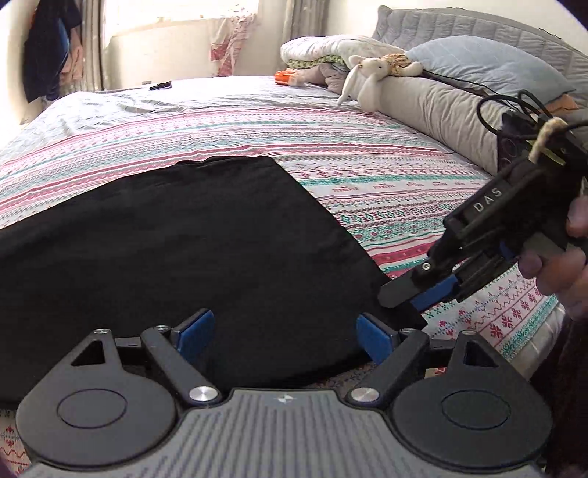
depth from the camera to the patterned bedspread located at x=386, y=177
Roughly 16.1 in.
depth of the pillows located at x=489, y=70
Roughly 18.6 in.
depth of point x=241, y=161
Roughly 13.3 in.
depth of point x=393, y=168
Roughly 17.4 in.
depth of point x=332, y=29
Roughly 71.4 in.
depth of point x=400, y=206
Roughly 13.4 in.
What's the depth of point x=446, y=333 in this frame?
Roughly 7.1 in.
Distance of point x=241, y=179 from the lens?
Roughly 12.0 in.
